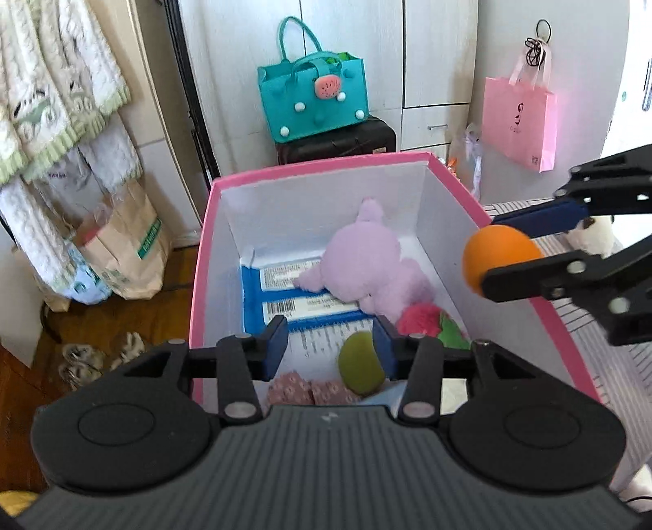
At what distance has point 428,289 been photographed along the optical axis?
0.762 feet

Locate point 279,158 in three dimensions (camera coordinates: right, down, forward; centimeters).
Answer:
(-13.6, -26.7, 83.0)

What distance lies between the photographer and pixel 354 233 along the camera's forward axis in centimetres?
25.7

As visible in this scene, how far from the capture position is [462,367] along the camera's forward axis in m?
0.085

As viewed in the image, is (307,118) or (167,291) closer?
(307,118)

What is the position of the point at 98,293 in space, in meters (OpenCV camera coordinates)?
(-0.817, 0.147, 0.852)

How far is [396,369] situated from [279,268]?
20.1 cm

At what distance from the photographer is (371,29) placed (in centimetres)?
76.3

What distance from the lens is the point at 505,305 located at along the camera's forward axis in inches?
7.08

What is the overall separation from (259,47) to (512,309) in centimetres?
89.2

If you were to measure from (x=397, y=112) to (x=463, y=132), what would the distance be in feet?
1.060

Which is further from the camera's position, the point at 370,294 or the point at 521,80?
the point at 521,80

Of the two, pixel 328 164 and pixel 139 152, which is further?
pixel 139 152

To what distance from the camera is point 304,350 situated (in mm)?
241

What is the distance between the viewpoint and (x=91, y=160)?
0.739 m

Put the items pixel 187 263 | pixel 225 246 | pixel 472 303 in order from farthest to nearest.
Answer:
1. pixel 187 263
2. pixel 225 246
3. pixel 472 303

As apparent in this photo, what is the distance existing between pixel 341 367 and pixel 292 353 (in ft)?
0.140

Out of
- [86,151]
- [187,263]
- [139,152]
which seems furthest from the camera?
[187,263]

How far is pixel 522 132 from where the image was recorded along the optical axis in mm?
754

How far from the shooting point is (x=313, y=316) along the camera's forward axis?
0.822ft

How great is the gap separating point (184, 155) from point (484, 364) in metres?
1.190

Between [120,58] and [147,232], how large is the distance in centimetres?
59.6

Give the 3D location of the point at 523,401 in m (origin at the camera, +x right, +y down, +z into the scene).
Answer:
(0.045, 0.034, 0.053)
